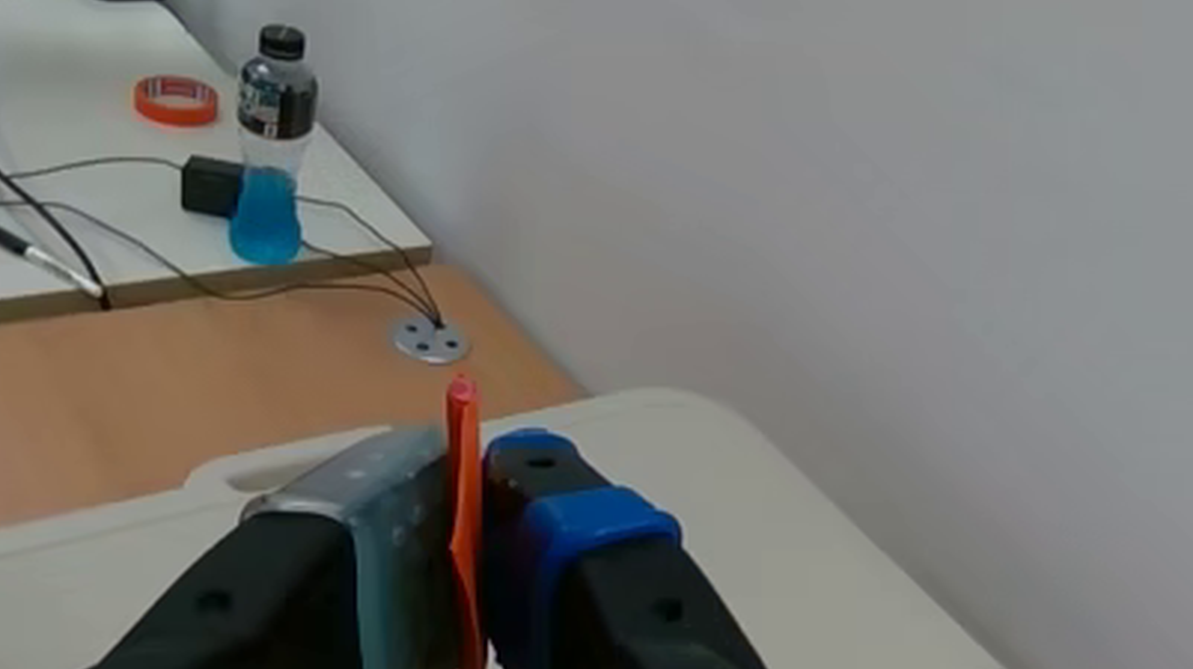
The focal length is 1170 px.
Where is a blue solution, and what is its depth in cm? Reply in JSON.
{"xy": [263, 230], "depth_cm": 111.3}
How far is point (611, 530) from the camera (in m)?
0.10
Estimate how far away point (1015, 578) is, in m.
0.76
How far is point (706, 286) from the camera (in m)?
0.93
